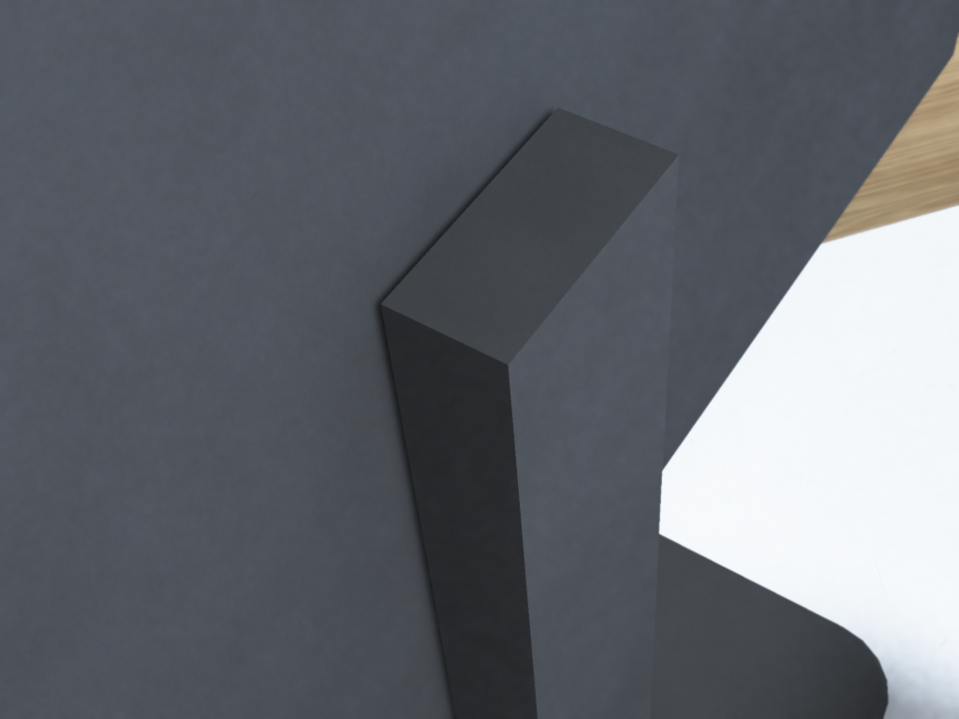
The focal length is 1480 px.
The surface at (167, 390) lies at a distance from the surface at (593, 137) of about 10 centimeters.
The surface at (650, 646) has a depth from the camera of 40 centimeters.
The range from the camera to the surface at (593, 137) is 26 centimeters.
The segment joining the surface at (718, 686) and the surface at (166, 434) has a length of 32 centimeters.
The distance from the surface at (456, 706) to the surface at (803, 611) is 19 centimeters.
